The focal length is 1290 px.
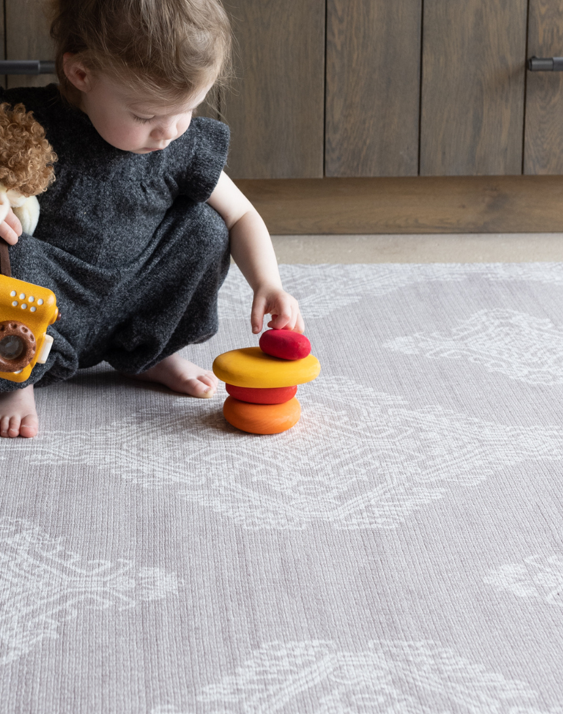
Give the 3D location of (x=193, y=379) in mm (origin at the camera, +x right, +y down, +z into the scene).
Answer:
(-88, 23, 1295)

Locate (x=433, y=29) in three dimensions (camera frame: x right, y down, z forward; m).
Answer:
(0.21, -0.46, 1.85)

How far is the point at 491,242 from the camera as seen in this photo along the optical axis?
1955 mm

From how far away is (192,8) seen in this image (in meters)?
1.12

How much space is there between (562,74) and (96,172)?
0.90 metres

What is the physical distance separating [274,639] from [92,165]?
0.55 meters

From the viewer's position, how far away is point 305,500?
107 cm

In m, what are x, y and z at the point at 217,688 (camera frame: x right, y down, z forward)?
(-0.04, 0.21, 0.80)

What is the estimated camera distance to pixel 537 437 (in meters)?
1.20

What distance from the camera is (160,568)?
37.2 inches

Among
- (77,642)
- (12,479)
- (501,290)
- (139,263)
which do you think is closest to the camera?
(77,642)

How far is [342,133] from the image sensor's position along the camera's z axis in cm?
188

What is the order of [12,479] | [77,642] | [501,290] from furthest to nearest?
[501,290], [12,479], [77,642]

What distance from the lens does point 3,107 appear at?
3.85 ft

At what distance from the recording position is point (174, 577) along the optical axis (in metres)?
0.93

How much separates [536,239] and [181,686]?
1.31m

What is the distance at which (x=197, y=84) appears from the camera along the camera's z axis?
3.69 feet

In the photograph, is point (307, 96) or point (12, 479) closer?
point (12, 479)

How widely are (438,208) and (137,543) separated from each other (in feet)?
3.73

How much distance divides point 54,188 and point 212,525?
385mm

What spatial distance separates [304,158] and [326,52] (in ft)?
0.50

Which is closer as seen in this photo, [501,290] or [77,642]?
[77,642]

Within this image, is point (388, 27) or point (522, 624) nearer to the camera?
point (522, 624)
